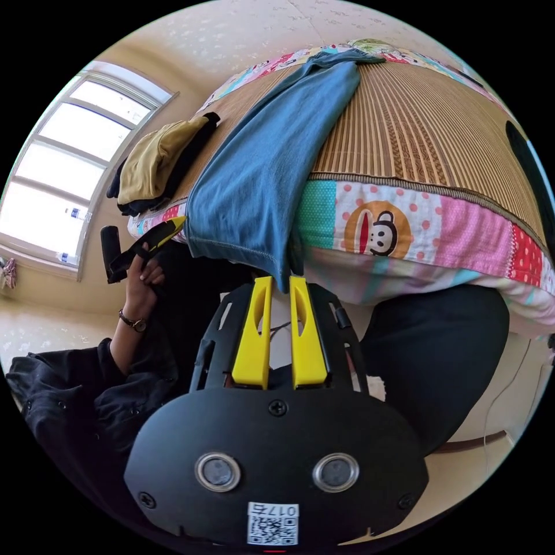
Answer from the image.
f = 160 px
> How far from the camera would you say point (310, 150) is?
0.155 meters.
> Distance from point (351, 174) to point (404, 287)?
0.158 meters.
> Camera distance of point (281, 168)?
0.165 meters.
> From the camera, how far is point (314, 208)?
0.172 meters.
